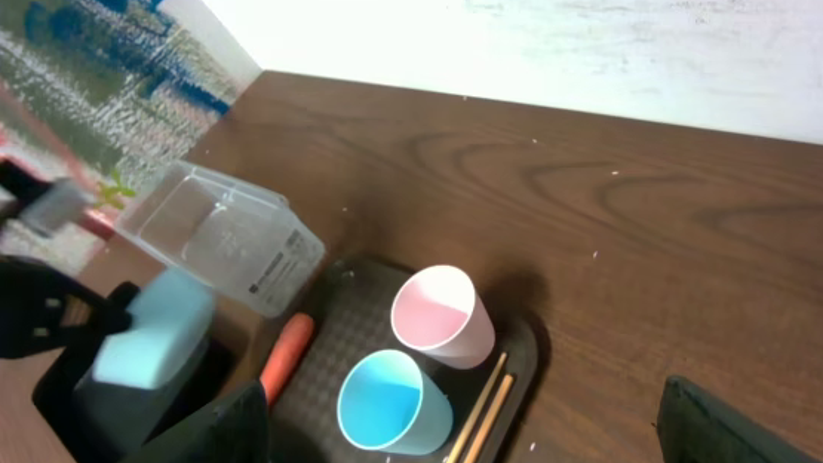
Which way, right or left, should a helper shove the light-blue cup at (395, 413), as seen by the camera, so the gap between it and the gripper shrinks? Answer in JSON. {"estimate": "right"}
Reading the picture upward from its lower edge, which comes last, the light-blue cup at (395, 413) or the pink cup at (441, 324)? Answer in JSON. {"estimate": "the pink cup"}
Fill the blank with right or left so the sentence is correct for the camera view: 'The gripper is not to the ___ of the light-blue cup at (395, 413).'
Answer in JSON. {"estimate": "left"}
